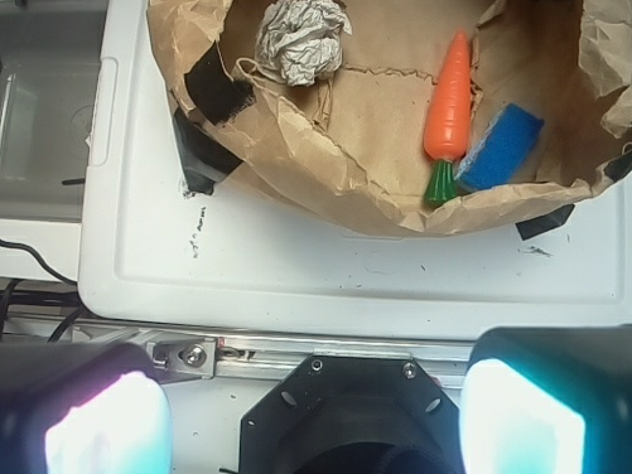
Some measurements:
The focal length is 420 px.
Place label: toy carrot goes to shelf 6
[request] Find the distance between the spot @ (5, 102) and the bag @ (293, 159). In cm, please.
[reply] 35.2
[request] Let me know the depth of the bag @ (293, 159). In cm, please.
[reply] 17.6
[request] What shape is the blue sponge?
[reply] The blue sponge is a rectangular block.
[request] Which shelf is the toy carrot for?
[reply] The toy carrot goes to shelf 6.
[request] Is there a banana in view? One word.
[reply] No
[request] Is pixel (187, 323) in front of the spot @ (5, 102), as seen from the camera?
[reply] yes
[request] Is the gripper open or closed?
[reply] The gripper is open.
